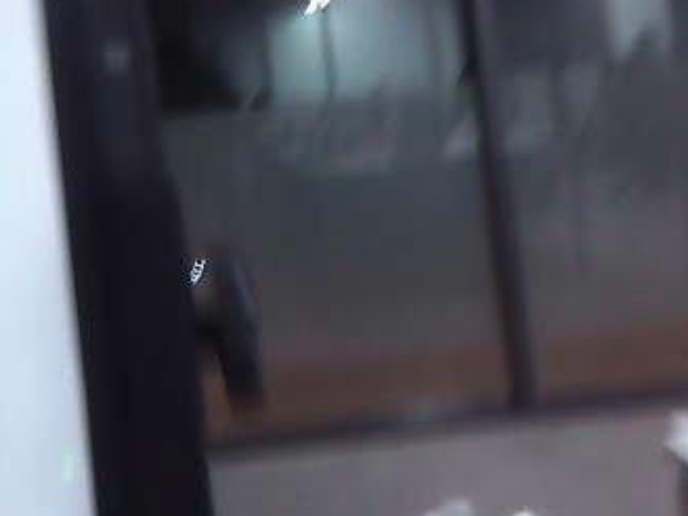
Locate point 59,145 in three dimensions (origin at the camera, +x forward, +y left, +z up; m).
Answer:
(0.274, 0.084, 0.033)

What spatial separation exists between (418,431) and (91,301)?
2.781 m

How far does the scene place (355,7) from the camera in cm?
277.2

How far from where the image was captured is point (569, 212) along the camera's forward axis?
9.670 ft

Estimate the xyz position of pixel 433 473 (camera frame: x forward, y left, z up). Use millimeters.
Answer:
(2750, -244, -597)

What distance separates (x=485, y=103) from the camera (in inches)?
112.40

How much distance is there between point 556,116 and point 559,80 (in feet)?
0.345

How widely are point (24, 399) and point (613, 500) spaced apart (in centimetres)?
245.2

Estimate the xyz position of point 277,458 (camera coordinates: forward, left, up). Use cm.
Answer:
(289.5, 20.0, -59.9)

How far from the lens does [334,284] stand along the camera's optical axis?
2.874 m

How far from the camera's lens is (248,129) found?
2767mm

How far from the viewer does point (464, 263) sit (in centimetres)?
292.4

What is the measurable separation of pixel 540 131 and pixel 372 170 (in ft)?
1.683

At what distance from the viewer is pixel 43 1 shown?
27.0cm

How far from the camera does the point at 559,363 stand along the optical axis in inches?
119.41

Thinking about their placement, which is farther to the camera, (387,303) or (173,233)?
(387,303)

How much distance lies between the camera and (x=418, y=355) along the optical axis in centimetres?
295.9

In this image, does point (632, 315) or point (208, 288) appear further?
point (632, 315)

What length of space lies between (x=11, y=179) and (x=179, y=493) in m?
0.104

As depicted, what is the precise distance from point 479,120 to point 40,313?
2667 millimetres
